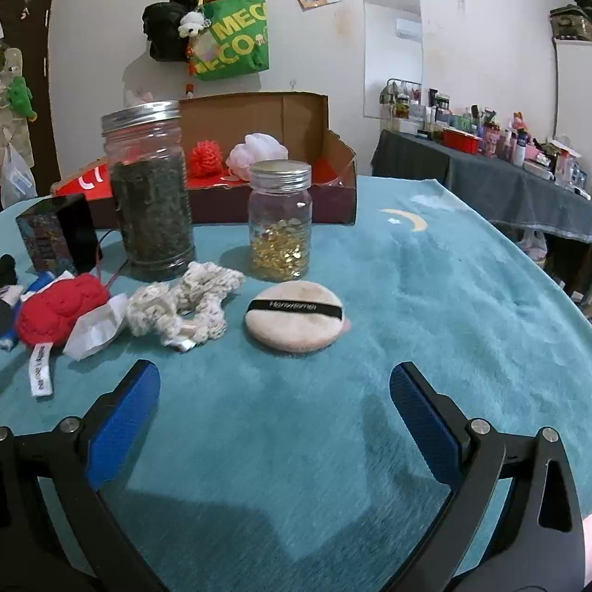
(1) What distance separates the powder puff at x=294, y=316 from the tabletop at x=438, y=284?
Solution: 12.3 cm
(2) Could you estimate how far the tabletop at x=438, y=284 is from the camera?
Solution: 19.4 cm
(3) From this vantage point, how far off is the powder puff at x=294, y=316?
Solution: 15.3 cm
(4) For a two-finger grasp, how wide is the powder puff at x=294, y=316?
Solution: 5.6 cm
